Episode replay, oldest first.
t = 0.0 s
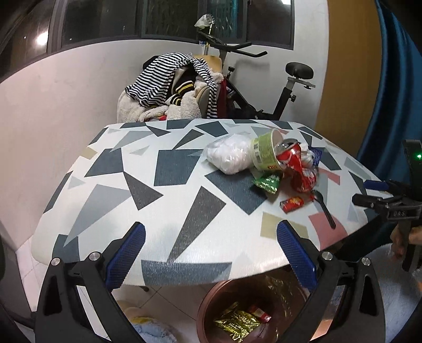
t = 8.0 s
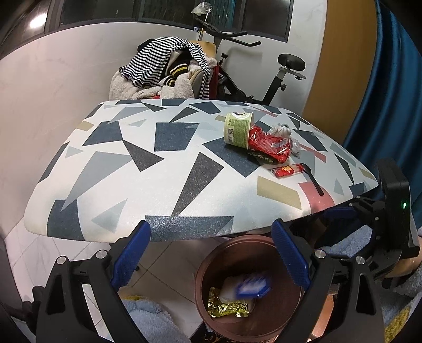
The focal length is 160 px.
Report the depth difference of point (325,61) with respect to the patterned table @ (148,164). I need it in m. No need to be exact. 0.22
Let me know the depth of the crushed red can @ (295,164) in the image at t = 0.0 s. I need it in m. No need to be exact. 0.24
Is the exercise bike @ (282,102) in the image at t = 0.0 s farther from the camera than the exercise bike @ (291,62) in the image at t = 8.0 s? yes
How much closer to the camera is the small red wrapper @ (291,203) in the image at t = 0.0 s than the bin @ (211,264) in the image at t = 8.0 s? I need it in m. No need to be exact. 0.06
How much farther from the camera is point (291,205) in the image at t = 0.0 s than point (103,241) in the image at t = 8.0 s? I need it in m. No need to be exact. 0.09
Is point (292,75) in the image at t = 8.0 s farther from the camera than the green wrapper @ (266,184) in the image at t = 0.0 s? yes
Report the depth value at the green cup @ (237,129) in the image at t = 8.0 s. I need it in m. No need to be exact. 0.31
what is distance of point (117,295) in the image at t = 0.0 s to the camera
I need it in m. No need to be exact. 0.46
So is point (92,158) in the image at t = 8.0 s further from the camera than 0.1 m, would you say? yes
